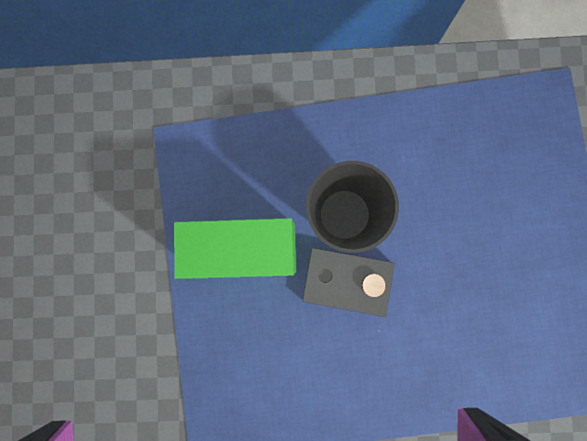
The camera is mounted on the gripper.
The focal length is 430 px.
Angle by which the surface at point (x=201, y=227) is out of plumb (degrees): 90 degrees
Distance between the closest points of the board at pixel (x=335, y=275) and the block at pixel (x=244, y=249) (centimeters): 1 centimeter
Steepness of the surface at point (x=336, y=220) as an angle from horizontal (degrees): 0 degrees
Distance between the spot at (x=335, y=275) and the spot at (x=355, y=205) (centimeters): 8 centimeters
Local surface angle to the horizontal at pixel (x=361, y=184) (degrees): 82 degrees
